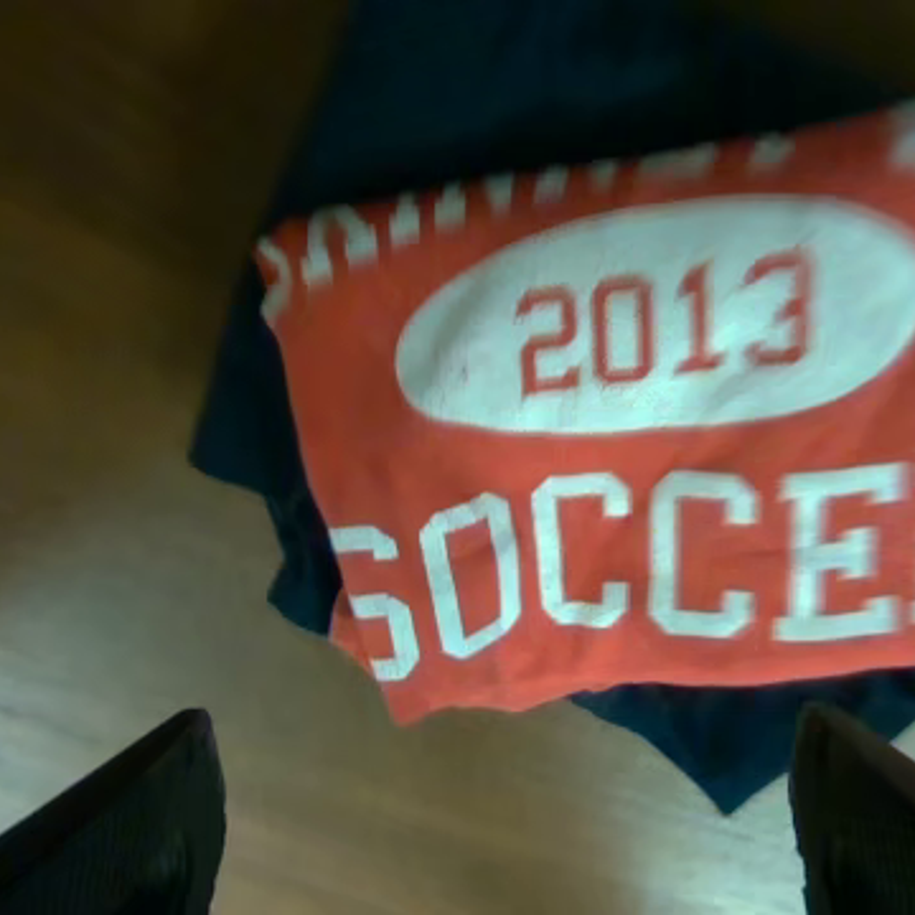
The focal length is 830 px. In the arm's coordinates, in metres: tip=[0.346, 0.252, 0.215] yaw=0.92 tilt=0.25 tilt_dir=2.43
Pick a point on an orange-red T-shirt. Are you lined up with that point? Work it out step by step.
Orange-red T-shirt: pixel (733, 390)
Going straight down, the gripper lands at: (504, 465)
Offset right in the image ~ 0.065 m
Offset up in the image ~ 0.024 m
Image right, in the arm's axes = (cos(yaw), sin(yaw)) = (cos(0.92), sin(0.92)) = (0.606, 0.796)
Image up, in the arm's axes = (-sin(yaw), cos(yaw)) = (-0.796, 0.606)
Move = offset right * image right + offset up * image up = 0.065 * (0.606, 0.796) + 0.024 * (-0.796, 0.606) = (0.020, 0.066) m
New position = tip + move = (0.346, 0.252) + (0.020, 0.066) = (0.366, 0.318) m
Length of the move = sqrt(0.020**2 + 0.066**2) = 0.069 m
Lined up (within 0.02 m)? 0.069 >= 0.02, so no
